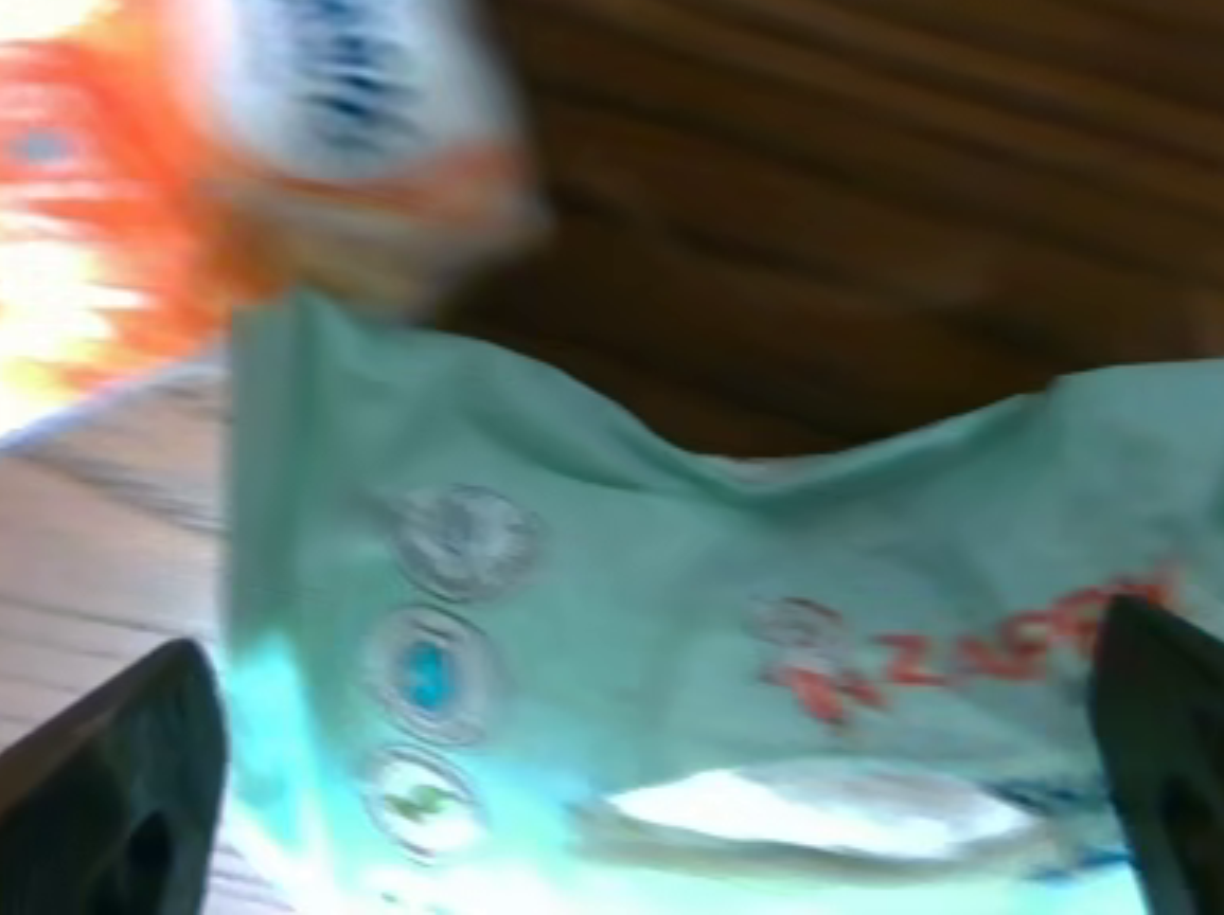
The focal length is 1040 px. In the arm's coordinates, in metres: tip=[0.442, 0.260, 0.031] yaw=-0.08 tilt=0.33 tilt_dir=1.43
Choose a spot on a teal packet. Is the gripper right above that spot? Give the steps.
Teal packet: at (643, 678)
Going straight down, the gripper lands at: (625, 644)
Offset right in the image ≈ 0.001 m
Offset up in the image ≈ -0.004 m
Image right, in the arm's axes = (cos(yaw), sin(yaw)) = (cos(-0.08), sin(-0.08)) = (0.997, -0.080)
Image up, in the arm's axes = (-sin(yaw), cos(yaw)) = (0.080, 0.997)
Move = offset right · image right + offset up · image up = 0.001 · (0.997, -0.080) + (-0.004) · (0.080, 0.997) = (0.001, -0.004) m
Target = tip + move = (0.442, 0.260) + (0.001, -0.004) = (0.443, 0.256) m
Length of the move = √(0.001² + (-0.004)²) = 0.004 m
Lined up (within 0.02 m)? 0.004 < 0.02, so yes
